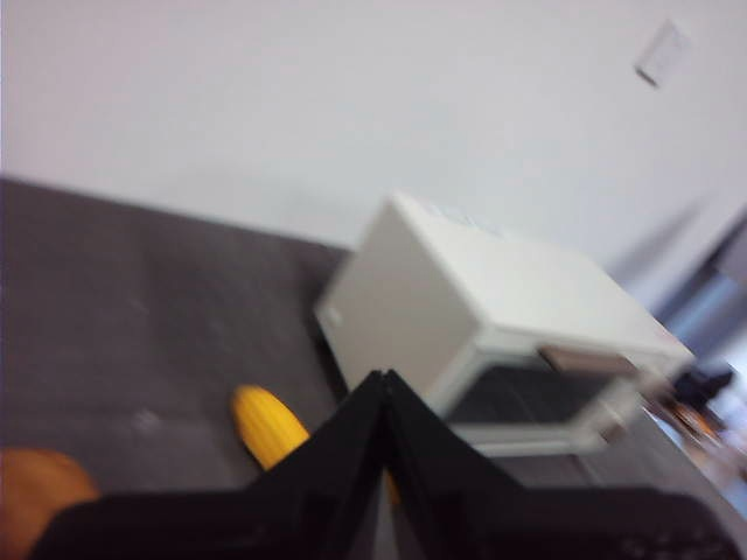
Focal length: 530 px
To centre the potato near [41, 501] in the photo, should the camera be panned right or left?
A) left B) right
A) left
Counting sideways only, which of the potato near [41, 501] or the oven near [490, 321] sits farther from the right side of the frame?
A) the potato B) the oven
A) the potato
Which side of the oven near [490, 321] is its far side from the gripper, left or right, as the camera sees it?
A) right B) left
A) right
